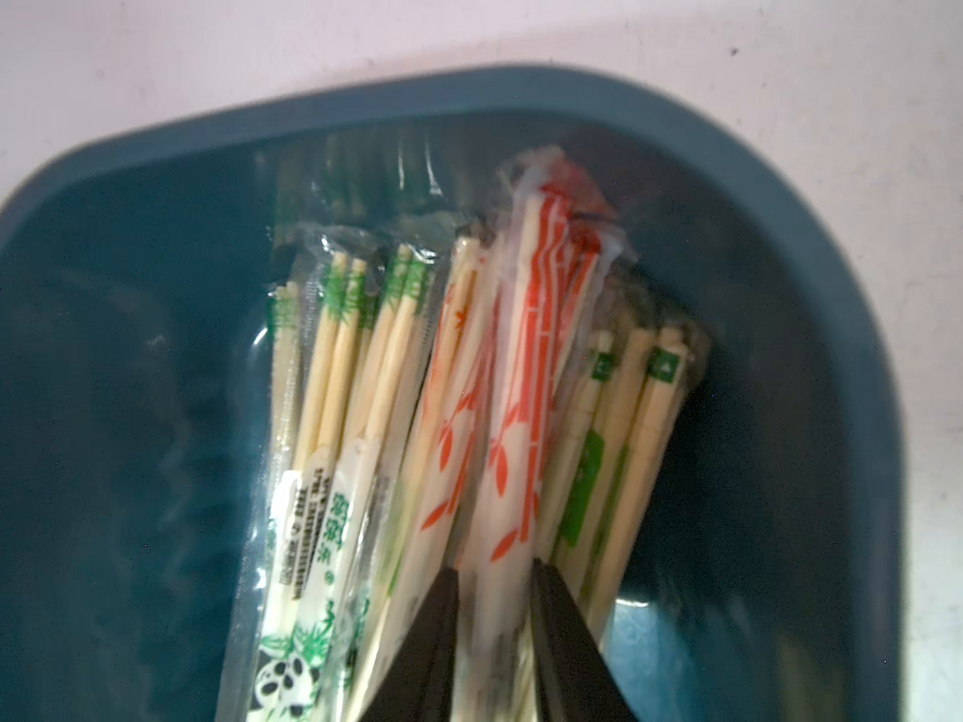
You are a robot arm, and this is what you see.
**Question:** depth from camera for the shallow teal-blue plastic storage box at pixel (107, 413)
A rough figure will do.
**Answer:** 11 centimeters

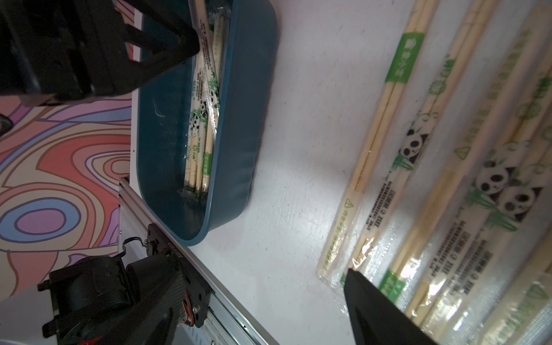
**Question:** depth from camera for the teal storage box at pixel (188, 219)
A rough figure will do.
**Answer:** 23 centimeters

